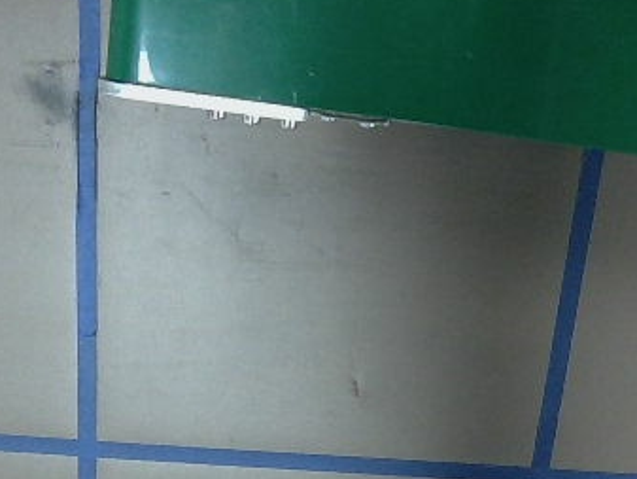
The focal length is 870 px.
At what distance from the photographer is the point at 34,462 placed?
1.466 feet

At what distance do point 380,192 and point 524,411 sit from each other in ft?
0.451

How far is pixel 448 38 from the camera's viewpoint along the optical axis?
0.325 metres

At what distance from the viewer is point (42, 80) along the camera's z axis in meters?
0.396

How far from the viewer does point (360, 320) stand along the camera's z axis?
0.431m

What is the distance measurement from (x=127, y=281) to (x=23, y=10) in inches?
5.21

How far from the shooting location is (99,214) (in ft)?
1.356

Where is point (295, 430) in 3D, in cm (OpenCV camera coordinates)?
(-1.2, 9.8, 44.6)

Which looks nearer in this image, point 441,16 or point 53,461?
point 441,16

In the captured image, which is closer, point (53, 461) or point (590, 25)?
point (590, 25)

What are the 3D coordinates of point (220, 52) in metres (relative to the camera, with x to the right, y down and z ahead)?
(-0.036, -0.069, 0.324)

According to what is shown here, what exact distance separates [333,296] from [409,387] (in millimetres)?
62

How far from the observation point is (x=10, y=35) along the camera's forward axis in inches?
15.36

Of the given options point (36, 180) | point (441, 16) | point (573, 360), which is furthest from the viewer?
point (573, 360)

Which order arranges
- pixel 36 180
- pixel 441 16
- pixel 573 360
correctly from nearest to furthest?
pixel 441 16
pixel 36 180
pixel 573 360

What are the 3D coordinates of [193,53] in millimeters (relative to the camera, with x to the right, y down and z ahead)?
(-46, -68, 323)

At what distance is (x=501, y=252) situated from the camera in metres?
0.424

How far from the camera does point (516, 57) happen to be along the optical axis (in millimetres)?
328

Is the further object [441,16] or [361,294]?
[361,294]

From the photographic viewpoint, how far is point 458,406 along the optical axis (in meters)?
0.445

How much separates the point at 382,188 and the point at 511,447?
0.504 ft

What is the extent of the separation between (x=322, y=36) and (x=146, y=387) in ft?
0.679

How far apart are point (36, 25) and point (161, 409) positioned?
0.194 meters
